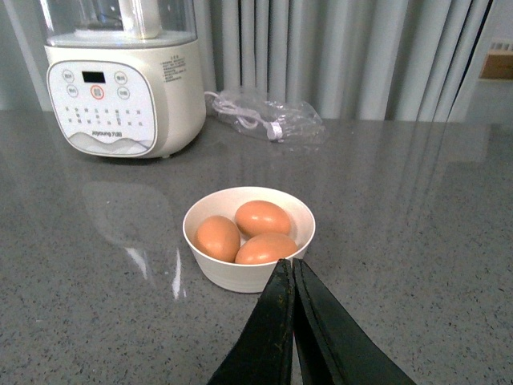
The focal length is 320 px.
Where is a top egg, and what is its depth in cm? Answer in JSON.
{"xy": [259, 216], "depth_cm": 30.8}
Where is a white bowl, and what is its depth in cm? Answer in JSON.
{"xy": [241, 278], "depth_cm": 25.0}
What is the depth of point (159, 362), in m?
0.220
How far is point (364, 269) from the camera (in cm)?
30.0
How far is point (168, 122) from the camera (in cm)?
45.3
